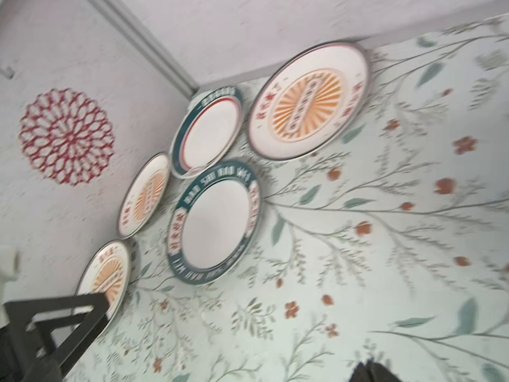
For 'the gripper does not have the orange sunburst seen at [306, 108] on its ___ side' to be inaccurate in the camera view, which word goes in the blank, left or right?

Right

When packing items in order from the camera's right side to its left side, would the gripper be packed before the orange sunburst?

No

